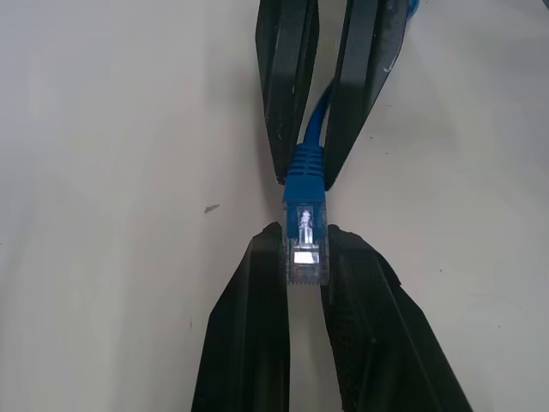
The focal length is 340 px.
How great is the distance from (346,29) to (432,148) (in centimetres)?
7.7

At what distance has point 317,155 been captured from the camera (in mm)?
97

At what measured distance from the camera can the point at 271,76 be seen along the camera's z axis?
8.7 centimetres

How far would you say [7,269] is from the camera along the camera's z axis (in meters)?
0.145

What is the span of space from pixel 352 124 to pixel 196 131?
9.8 centimetres

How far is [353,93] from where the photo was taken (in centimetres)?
8.5

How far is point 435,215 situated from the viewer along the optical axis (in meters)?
0.127

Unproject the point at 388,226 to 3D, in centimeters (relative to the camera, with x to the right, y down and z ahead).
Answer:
(4.2, 0.7, 12.7)

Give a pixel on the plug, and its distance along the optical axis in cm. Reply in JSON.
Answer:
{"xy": [306, 233], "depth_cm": 8.7}

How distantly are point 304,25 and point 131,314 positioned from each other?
4.46 inches

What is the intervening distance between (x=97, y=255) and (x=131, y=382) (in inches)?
2.11

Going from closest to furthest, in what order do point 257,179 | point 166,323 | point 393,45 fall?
point 393,45, point 166,323, point 257,179

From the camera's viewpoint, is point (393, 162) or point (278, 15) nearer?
point (278, 15)

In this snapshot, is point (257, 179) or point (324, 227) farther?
point (257, 179)

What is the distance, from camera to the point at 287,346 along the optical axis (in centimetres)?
6.3

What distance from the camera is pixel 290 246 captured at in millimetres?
86

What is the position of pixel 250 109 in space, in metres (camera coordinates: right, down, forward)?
(-0.012, -0.049, 0.167)

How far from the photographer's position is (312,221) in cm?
8.8
